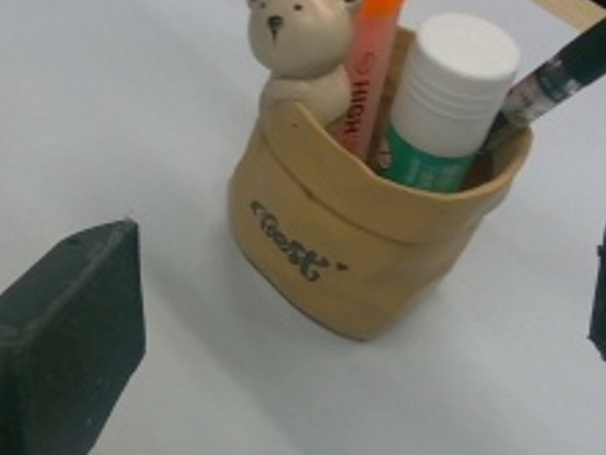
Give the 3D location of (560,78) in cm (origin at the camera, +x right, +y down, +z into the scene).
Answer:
(6.7, -3.9, 15.4)

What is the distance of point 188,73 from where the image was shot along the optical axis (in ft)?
0.919

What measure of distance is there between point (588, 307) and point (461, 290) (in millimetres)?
53

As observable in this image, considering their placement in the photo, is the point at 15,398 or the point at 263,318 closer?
the point at 15,398

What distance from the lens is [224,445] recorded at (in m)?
0.176

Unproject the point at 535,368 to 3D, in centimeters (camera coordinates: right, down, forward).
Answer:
(8.3, 5.0, 21.2)

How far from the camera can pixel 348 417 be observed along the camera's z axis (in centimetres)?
18.8

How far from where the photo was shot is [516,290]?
232 mm

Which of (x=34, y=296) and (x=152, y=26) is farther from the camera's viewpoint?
(x=152, y=26)

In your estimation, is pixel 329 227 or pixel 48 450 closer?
pixel 48 450

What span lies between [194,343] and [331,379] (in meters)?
0.046

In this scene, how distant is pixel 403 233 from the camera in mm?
157

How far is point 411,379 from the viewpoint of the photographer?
200 millimetres

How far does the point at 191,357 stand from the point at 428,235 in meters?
0.085

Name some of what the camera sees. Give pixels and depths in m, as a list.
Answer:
- cup [364, 252]: 0.167 m

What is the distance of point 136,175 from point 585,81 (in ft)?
0.529

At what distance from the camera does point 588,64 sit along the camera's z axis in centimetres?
15.0

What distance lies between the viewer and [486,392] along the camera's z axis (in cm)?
20.2
